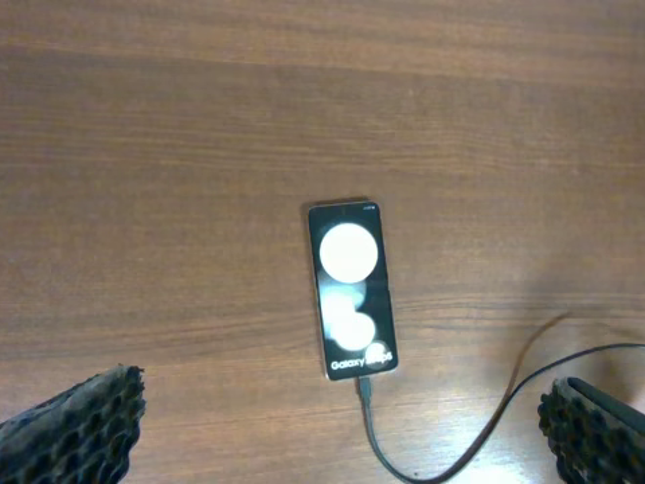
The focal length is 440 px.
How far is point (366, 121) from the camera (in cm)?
44.2
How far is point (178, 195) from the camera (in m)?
0.395
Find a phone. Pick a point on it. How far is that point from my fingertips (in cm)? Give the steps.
Where the fingertips would meet: pixel (348, 397), depth: about 9.5 cm
Phone: pixel (347, 246), depth: about 42.0 cm
Forward = object depth - fingertip depth = 42.0 - 9.5 = 32.5 cm
Right of the fingertips: about -0.4 cm
Down from the fingertips: about -3.0 cm
Distance = sqrt(forward^2 + right^2 + down^2) = sqrt(32.5^2 + (-0.4)^2 + (-3.0)^2) = 32.6 cm
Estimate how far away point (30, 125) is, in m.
0.373
